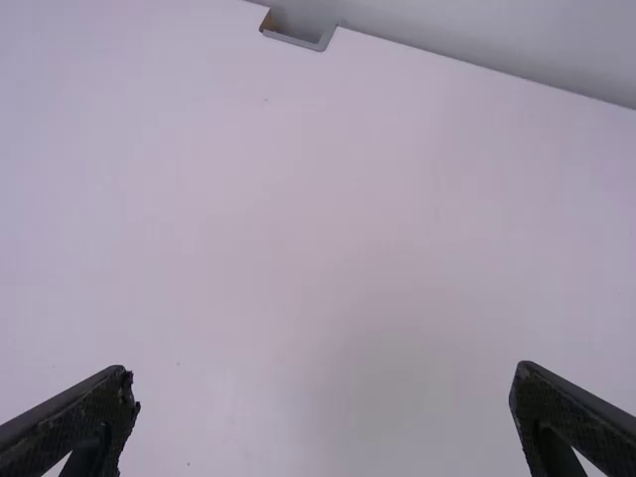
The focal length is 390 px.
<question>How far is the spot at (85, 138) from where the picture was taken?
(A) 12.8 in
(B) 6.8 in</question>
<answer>(A)</answer>
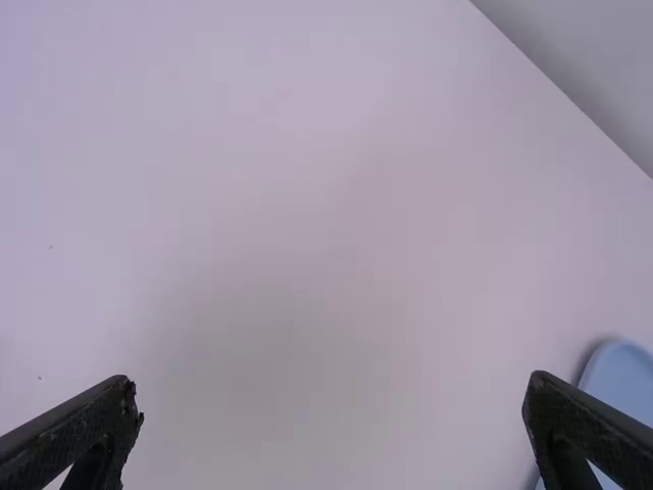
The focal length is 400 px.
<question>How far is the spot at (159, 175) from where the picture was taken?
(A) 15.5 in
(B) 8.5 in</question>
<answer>(B)</answer>
